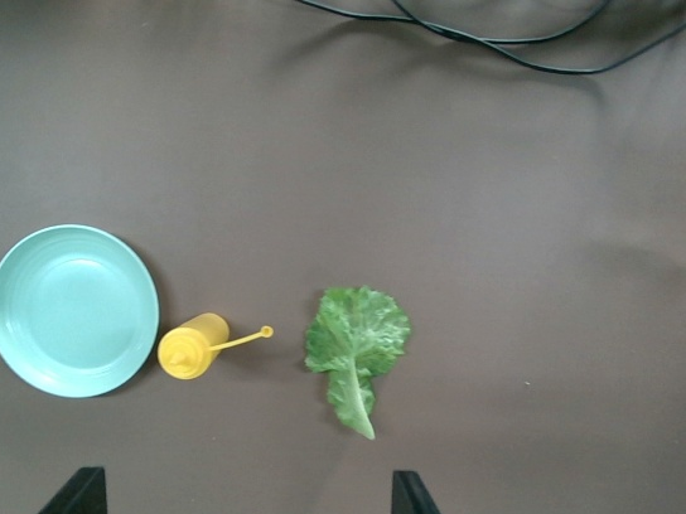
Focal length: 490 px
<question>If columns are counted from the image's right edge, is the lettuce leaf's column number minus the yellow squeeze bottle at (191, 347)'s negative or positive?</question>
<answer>negative</answer>
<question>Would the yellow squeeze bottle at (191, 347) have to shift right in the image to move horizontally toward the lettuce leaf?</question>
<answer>yes</answer>
